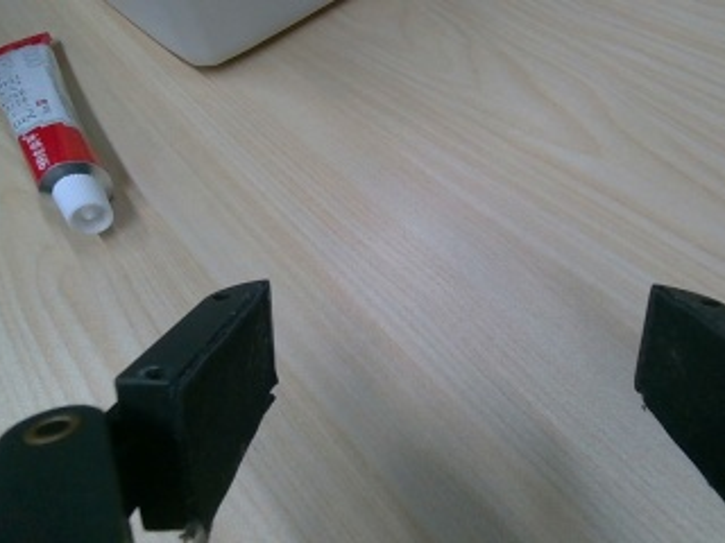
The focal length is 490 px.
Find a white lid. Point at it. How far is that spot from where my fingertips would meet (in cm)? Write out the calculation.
Where the fingertips would meet: at (446, 299), depth ~ 11.2 cm
White lid: at (78, 195), depth ~ 15.8 cm
Forward = object depth - fingertip depth = 15.8 - 11.2 = 4.6 cm
Right of the fingertips ~ -11.5 cm
Down from the fingertips ~ -3.1 cm
Total distance = sqrt(forward**2 + right**2 + down**2) = sqrt(4.6**2 + (-11.5)**2 + (-3.1)**2) = 12.8 cm
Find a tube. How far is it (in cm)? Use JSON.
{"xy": [19, 73], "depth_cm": 19.8}
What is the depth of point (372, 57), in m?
0.214
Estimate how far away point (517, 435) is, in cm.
13.0
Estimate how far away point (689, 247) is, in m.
0.157
